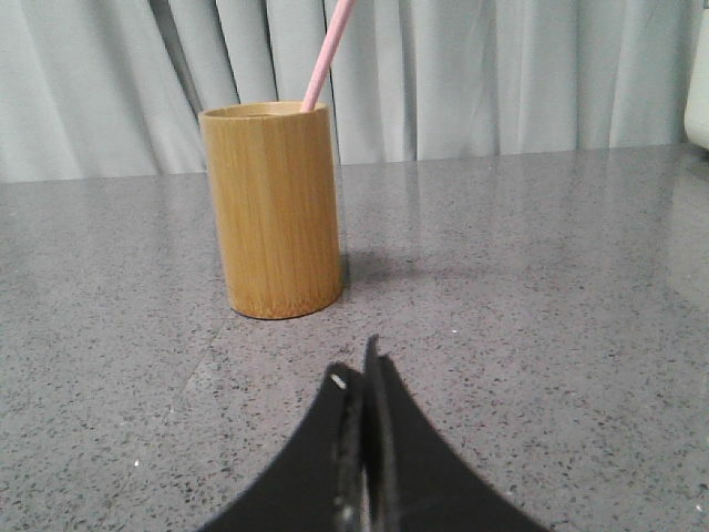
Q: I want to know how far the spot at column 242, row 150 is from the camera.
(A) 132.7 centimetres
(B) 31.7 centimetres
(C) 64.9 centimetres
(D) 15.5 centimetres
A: B
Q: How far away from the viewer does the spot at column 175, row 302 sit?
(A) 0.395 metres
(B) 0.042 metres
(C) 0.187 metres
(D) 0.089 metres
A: A
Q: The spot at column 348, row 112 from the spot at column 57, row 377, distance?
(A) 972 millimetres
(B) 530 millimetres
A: B
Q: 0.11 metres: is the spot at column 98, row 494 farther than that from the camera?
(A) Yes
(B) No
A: A
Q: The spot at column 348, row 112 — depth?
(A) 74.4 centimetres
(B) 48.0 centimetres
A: A
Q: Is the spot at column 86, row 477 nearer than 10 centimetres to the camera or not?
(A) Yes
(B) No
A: B
